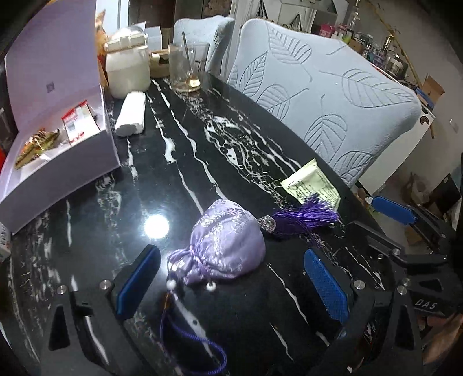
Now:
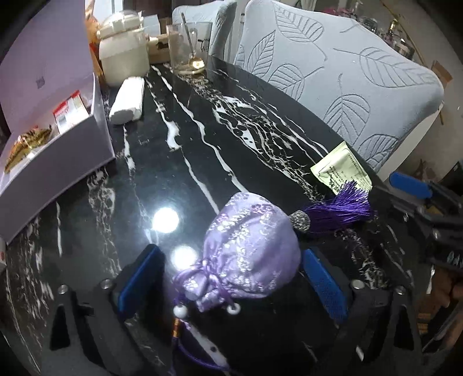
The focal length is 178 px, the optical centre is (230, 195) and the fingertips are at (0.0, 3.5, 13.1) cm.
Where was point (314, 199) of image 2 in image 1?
[283, 207]
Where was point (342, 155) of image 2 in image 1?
[310, 171]
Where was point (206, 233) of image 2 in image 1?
[193, 227]
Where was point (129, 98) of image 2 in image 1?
[132, 113]
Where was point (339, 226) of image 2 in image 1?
[304, 230]
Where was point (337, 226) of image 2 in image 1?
[302, 230]
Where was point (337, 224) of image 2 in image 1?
[301, 228]
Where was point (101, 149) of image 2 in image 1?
[108, 158]
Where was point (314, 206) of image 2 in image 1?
[281, 213]
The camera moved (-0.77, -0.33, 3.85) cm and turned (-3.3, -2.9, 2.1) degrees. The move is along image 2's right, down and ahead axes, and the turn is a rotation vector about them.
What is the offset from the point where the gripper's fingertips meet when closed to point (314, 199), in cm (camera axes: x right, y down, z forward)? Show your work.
Match in image 1: (283, 207)
Lens distortion: too large to triangulate
Depth by eye ≈ 14.8 cm
Right of the camera ≈ 7.6 cm
Down from the camera ≈ 0.3 cm
From the fingertips = (right, down, depth) − fingertips = (7.6, 0.3, 14.8) − (0.0, 3.5, 13.1) = (7.6, -3.2, 1.7) cm
If I closed now, would that point be between the fingertips? no
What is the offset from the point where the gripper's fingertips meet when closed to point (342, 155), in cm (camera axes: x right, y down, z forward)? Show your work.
Match in image 1: (310, 171)
Lens distortion: too large to triangulate
Depth by eye ≈ 14.4 cm
Right of the camera ≈ 10.8 cm
Down from the camera ≈ -3.9 cm
From the fingertips = (right, down, depth) − fingertips = (10.8, -3.9, 14.4) − (0.0, 3.5, 13.1) = (10.8, -7.4, 1.3) cm
If I closed now, would that point be between the fingertips? no
